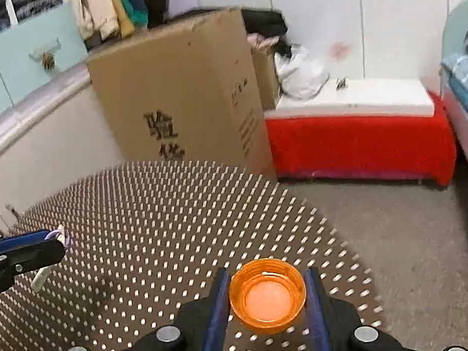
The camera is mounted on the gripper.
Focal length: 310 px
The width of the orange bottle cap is 30 mm.
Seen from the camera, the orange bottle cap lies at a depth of 120 mm.
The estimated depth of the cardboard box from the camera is 809 mm.
